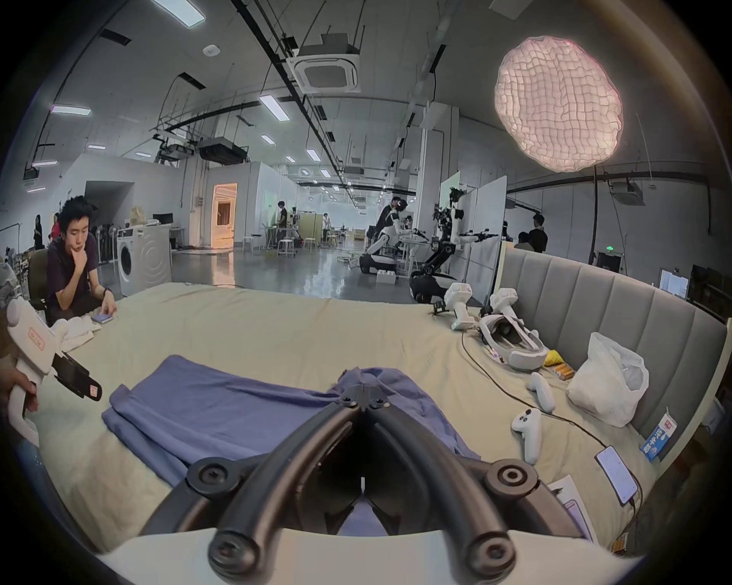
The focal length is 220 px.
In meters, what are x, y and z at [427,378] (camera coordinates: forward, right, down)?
(0.500, 0.152, 0.213)

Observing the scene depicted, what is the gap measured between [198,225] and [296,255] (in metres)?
3.96

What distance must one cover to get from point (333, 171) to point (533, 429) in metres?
7.94

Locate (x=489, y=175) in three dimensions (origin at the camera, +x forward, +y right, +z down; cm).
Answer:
(583.3, 415.0, -394.2)

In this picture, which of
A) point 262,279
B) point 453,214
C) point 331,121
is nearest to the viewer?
point 453,214

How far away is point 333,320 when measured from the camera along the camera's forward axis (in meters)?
0.79

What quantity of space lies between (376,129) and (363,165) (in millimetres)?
1422

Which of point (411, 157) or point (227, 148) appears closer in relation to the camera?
point (227, 148)

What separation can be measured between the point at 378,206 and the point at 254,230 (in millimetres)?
4072

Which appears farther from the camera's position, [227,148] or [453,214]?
[227,148]

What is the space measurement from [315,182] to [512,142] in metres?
6.80

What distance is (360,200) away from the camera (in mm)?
6655

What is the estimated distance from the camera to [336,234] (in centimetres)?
651.3

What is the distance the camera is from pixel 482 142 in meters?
5.17

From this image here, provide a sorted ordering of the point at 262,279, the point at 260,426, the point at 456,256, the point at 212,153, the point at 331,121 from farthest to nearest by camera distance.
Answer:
the point at 331,121, the point at 212,153, the point at 456,256, the point at 262,279, the point at 260,426

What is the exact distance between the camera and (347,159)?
675.2cm

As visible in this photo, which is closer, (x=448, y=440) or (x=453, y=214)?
(x=448, y=440)

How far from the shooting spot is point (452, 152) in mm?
4939

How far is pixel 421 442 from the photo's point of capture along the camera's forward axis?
6.2cm

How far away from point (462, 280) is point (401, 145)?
208.97 inches

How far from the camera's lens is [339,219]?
6779 mm

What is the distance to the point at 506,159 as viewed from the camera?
5.41 metres

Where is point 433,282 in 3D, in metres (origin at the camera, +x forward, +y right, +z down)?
(2.552, 0.819, -0.127)
